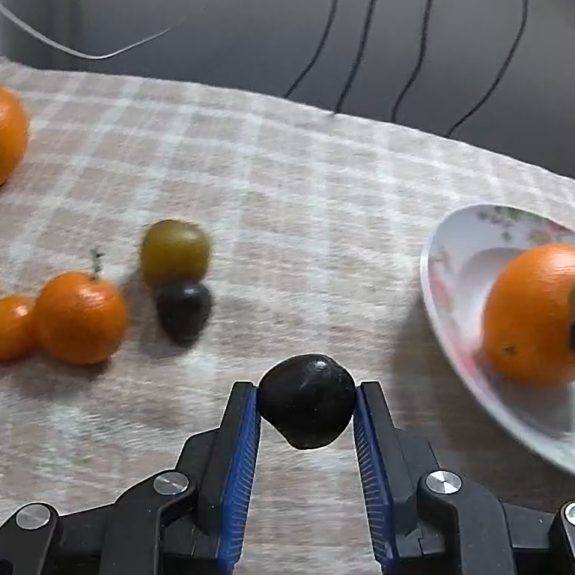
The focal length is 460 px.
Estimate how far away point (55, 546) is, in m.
0.060
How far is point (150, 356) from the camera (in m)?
0.176
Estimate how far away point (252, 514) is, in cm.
14.4
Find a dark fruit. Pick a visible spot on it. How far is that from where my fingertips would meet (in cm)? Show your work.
Where the fingertips would meet: pixel (306, 398), depth ≈ 13.1 cm
Dark fruit: pixel (305, 396), depth ≈ 11.2 cm
Ahead = object depth - fingertip depth = 11.2 - 13.1 = -1.9 cm
Right of the fingertips ≈ 0.0 cm
Down from the fingertips ≈ -0.5 cm
Total distance = √(ahead² + right² + down²) = √((-1.9)² + 0.0² + (-0.5)²) = 2.0 cm
